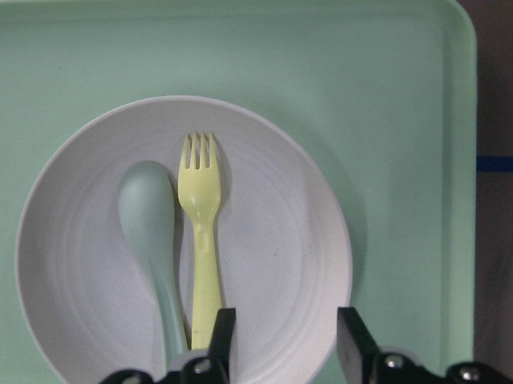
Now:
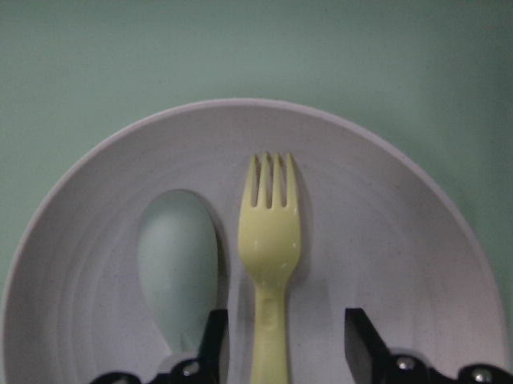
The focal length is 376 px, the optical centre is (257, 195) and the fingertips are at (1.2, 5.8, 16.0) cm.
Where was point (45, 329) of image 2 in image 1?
[47, 264]
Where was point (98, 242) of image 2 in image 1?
[81, 201]
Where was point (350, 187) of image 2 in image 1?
[253, 153]
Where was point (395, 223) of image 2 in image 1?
[284, 176]
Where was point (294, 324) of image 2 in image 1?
[221, 249]
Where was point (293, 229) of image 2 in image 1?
[215, 182]
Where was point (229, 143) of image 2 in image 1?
[169, 126]
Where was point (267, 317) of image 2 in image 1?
[202, 243]
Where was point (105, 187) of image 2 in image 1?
[84, 161]
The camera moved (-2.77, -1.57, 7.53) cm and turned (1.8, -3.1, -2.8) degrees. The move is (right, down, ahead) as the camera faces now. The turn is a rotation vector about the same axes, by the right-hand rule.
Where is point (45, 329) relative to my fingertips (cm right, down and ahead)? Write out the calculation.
Same point in image 1: (47, 264)
Lens distortion: small
With the camera's turn undone = (47, 264) rotated by (-1.8, 3.1, 2.8) degrees = (69, 264)
Disparity in y = 264 - 329 = -65 px
Pixels from centre = 264 - 195 = 69 px
Depth = (focal length × move down - pixels from centre × move ahead) / disparity = (376 × (-1.57) - 69 × 7.53) / (-65) = (-590.32 - 519.57) / (-65) = -1109.89 / (-65) = 17.1 cm
Right of the camera = (x - centre x) × depth / focal length = (45 - 257) × 17.1 / 376 = -9.6 cm
Down from the camera = (y - centre y) × depth / focal length = (329 - 195) × 17.1 / 376 = 6.1 cm
Offset = (right, down, depth) - fingertips = (-9.6, 6.1, 17.1) - (1.2, 5.8, 16.0) = (-10.8, 0.3, 1.1) cm
If I closed now, would that point be between the fingertips? no
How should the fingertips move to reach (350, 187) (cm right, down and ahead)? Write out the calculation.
Same point in image 1: (253, 153)
Lens distortion: small
With the camera's turn undone = (253, 153) rotated by (-1.8, 3.1, 2.8) degrees = (275, 165)
Disparity in x = 275 - 350 = -75 px
Pixels from centre = 275 - 257 = 18 px
Depth = (focal length × move right - pixels from centre × move ahead) / disparity = (376 × (-2.77) - 18 × 7.53) / (-75) = (-1041.52 - 135.54) / (-75) = -1177.06 / (-75) = 15.7 cm
Right of the camera = (x - centre x) × depth / focal length = (350 - 257) × 15.7 / 376 = 3.9 cm
Down from the camera = (y - centre y) × depth / focal length = (187 - 195) × 15.7 / 376 = -0.3 cm
Offset = (right, down, depth) - fingertips = (3.9, -0.3, 15.7) - (1.2, 5.8, 16.0) = (2.7, -6.1, -0.3) cm
If I closed now, would that point be between the fingertips? no
